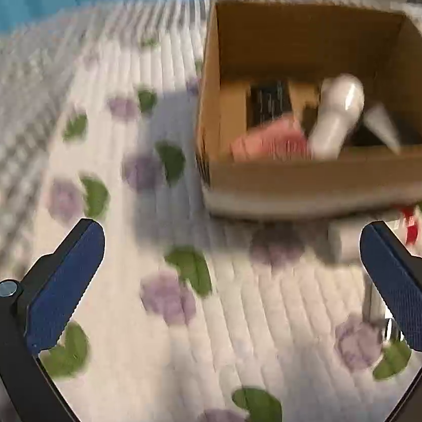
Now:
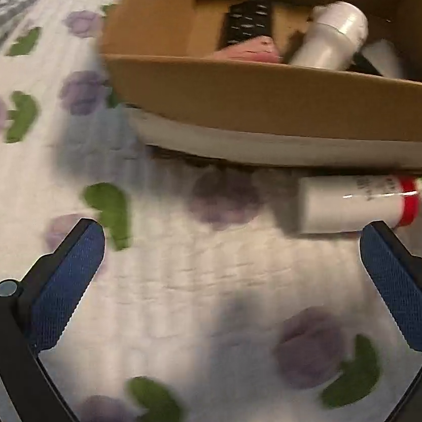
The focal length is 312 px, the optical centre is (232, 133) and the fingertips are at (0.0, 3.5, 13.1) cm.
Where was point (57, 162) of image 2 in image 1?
[135, 233]
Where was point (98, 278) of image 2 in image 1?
[189, 321]
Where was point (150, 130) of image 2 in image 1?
[216, 202]
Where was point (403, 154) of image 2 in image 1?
[404, 193]
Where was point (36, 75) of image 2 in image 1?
[95, 158]
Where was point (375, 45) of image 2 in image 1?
[372, 109]
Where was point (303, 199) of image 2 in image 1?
[334, 238]
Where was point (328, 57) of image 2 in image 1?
[337, 126]
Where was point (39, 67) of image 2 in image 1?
[96, 151]
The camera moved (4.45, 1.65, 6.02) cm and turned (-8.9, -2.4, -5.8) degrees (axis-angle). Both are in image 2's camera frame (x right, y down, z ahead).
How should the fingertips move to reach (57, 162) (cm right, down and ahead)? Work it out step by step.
Same point in image 1: (135, 233)
Lens distortion: too large to triangulate
Depth by eye ≈ 18.4 cm
Right of the camera ≈ -11.7 cm
Down from the camera ≈ 1.9 cm
From the fingertips = (right, down, depth) - fingertips = (-11.7, 1.9, 18.4) - (0.0, 3.5, 13.1) = (-11.7, -1.6, 5.3) cm
Between the fingers? no
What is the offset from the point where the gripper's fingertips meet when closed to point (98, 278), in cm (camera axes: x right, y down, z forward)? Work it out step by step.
Same point in image 1: (189, 321)
Lens distortion: too large to triangulate
Depth by eye ≈ 15.6 cm
Right of the camera ≈ -7.8 cm
Down from the camera ≈ 8.5 cm
From the fingertips = (right, down, depth) - fingertips = (-7.8, 8.5, 15.6) - (0.0, 3.5, 13.1) = (-7.8, 5.0, 2.5) cm
Between the fingers? no
